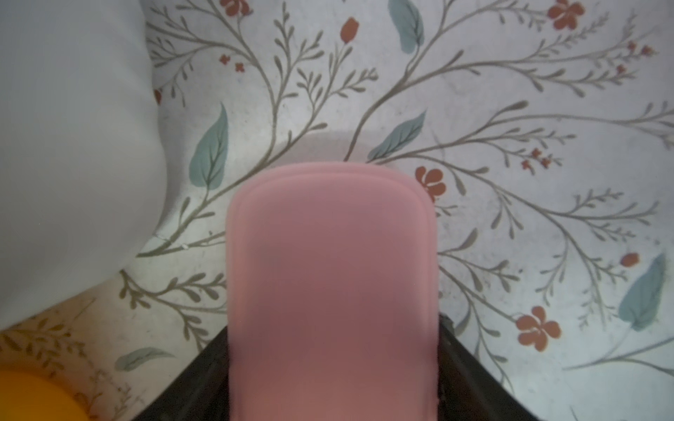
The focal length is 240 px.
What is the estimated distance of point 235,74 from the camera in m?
0.098

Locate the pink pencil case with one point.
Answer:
(332, 255)

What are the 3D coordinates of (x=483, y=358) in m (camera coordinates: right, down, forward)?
(0.066, 0.063, 0.104)

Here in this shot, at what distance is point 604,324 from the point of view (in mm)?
105

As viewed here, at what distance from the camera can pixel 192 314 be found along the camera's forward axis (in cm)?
9.9

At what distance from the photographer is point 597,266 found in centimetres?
10.4

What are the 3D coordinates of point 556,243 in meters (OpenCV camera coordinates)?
(0.098, 0.015, 0.103)

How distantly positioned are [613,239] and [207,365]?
0.171m

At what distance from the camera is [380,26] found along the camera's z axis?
9.9cm

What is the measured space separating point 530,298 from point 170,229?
0.516 ft

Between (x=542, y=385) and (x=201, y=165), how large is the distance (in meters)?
0.174

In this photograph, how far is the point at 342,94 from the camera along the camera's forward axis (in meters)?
0.099

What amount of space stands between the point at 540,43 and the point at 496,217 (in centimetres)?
7.3

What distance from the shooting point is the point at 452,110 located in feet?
0.331

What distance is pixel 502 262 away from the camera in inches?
4.06
